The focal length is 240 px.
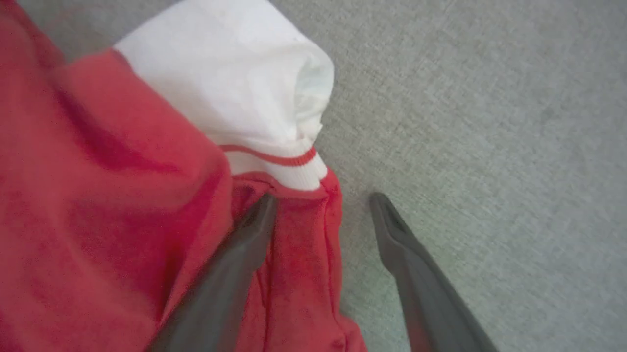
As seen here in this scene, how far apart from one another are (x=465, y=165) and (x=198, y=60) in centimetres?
10.9

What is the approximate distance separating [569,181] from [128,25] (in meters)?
0.19

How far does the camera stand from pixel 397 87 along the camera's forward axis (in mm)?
94

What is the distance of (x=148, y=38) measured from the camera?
0.281 ft

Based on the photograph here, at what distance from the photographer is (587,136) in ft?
0.33

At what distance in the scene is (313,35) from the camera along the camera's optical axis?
91mm

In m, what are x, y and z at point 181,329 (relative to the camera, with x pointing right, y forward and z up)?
(-0.030, 0.054, -0.036)

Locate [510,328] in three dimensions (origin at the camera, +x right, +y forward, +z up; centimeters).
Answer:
(8.5, 10.1, -6.7)

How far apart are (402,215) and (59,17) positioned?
0.15 meters

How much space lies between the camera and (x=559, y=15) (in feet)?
0.32

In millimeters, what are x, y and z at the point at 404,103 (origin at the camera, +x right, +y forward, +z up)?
(35, 94, 28)

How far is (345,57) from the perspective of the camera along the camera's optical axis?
9.2 centimetres

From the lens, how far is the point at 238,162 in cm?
9.3

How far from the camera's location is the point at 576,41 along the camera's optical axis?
99 millimetres

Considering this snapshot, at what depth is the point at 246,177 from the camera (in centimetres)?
9.6

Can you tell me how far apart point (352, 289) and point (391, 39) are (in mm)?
100

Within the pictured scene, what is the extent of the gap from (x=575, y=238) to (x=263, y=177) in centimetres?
13.7

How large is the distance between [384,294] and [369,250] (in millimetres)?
20
